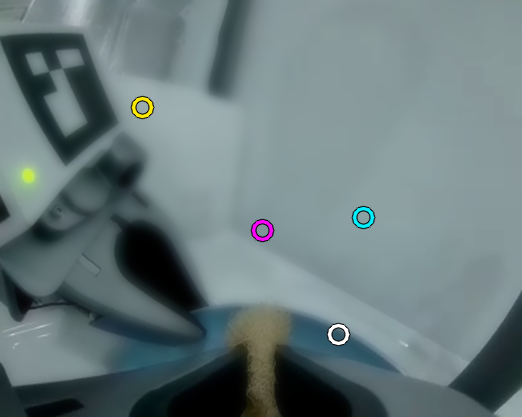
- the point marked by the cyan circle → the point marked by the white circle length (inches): 6.4
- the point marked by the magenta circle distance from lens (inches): 13.1
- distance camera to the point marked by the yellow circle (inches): 9.6
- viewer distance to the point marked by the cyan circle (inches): 8.8
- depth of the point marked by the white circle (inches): 3.9
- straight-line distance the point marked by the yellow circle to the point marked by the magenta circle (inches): 10.4
